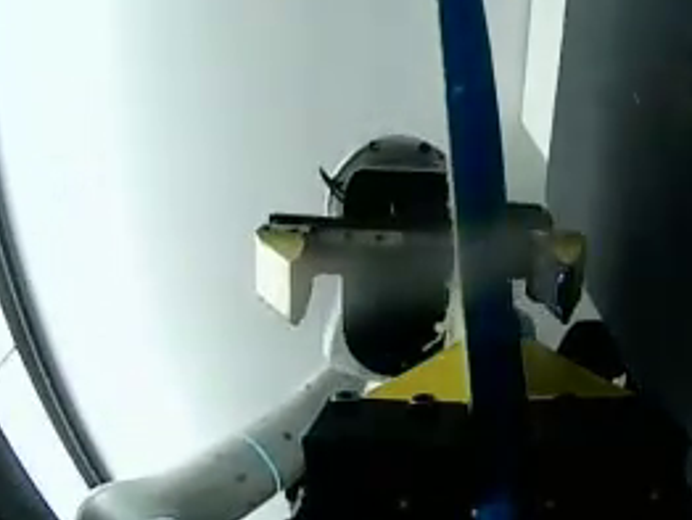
camera depth of the point at (96,85): 158 centimeters
line length the point at (619,170) to the point at (96,85): 162 centimeters
the point at (136,133) distance from lens: 164 centimeters
estimated depth of the point at (196,323): 195 centimeters
true distance the point at (196,323) to the point at (136,133): 68 centimeters
greater camera distance (the point at (429,120), the point at (600,267)): The point at (429,120)
